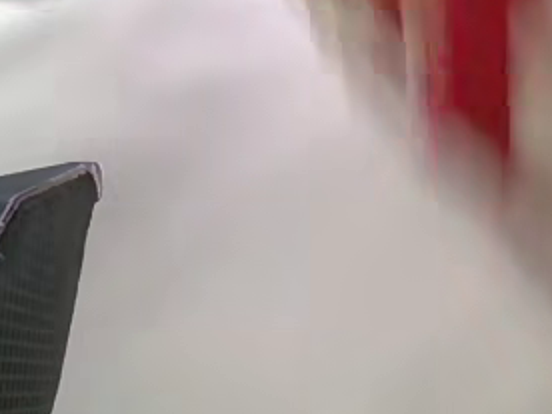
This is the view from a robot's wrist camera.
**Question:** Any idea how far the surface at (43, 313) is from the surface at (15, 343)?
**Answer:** 8 millimeters

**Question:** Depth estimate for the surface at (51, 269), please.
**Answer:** 85 millimeters

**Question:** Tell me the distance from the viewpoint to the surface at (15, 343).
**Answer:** 75 millimeters

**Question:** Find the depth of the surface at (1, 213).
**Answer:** 76 millimeters

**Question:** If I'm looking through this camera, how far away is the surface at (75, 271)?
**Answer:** 95 millimeters

